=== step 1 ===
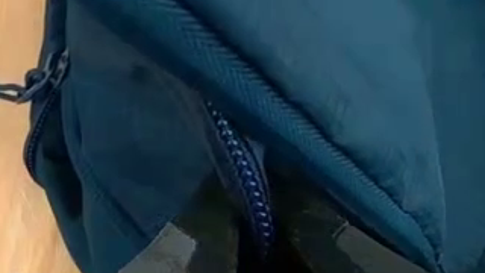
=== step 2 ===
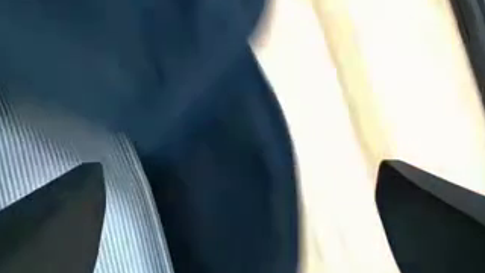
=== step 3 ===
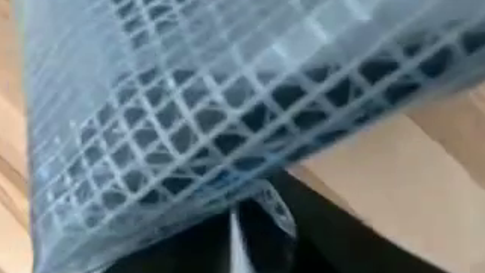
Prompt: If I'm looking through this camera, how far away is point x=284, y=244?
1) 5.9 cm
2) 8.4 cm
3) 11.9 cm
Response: 2

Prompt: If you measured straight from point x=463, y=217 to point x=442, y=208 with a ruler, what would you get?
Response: 0.9 cm

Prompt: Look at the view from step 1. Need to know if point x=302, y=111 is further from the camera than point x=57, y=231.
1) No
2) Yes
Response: 1

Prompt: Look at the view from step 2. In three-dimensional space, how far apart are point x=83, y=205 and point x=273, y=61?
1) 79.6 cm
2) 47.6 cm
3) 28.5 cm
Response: 3

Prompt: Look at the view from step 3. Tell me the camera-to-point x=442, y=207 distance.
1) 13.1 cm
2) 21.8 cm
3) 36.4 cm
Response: 2

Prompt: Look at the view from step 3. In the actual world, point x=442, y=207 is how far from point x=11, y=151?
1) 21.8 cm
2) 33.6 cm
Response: 1

